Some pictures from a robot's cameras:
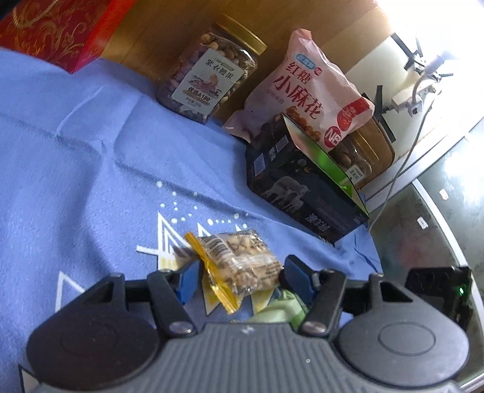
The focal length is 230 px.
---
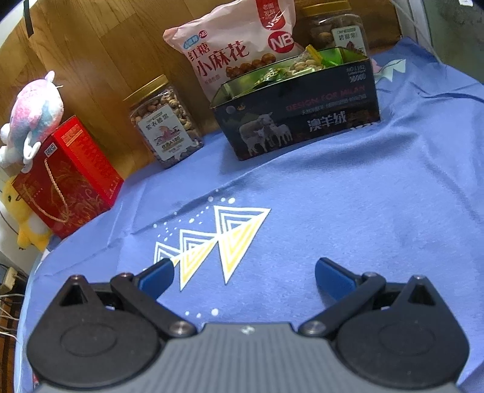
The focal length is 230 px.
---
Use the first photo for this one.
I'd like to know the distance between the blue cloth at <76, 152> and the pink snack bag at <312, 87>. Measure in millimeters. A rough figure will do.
340

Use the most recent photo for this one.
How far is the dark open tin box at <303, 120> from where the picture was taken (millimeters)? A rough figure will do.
246

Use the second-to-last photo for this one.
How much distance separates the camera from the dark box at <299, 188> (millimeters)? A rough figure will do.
284

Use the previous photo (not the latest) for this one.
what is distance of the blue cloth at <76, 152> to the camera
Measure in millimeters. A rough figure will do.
125

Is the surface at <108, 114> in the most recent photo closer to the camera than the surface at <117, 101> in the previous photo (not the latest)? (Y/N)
N

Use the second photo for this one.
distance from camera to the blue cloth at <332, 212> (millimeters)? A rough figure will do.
176

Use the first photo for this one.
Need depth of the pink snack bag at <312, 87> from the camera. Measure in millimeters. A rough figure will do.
321

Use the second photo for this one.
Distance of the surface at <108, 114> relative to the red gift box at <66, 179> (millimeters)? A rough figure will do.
160

